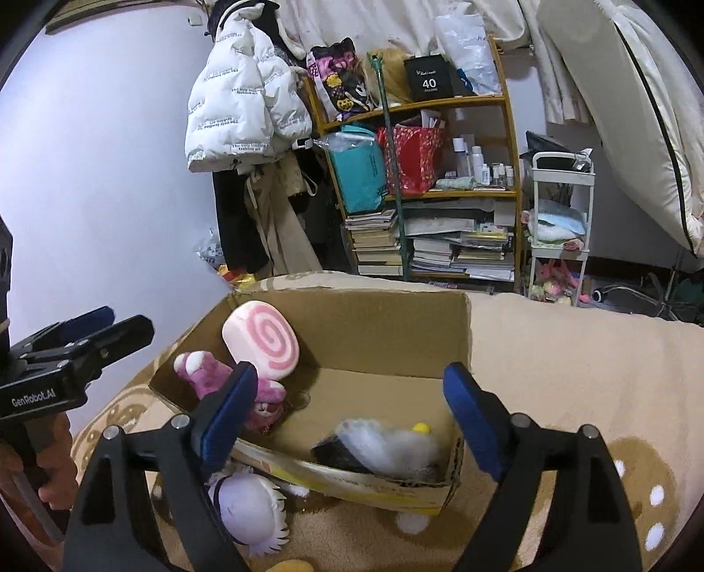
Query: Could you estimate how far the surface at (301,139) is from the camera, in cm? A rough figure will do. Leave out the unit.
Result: 88
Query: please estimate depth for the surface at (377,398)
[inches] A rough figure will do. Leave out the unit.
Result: 10
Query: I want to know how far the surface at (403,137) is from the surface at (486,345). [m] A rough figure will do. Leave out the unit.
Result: 0.78
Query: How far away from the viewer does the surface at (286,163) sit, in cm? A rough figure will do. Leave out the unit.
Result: 102
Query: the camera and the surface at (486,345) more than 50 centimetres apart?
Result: No.
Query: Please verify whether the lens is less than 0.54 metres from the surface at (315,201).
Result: No.
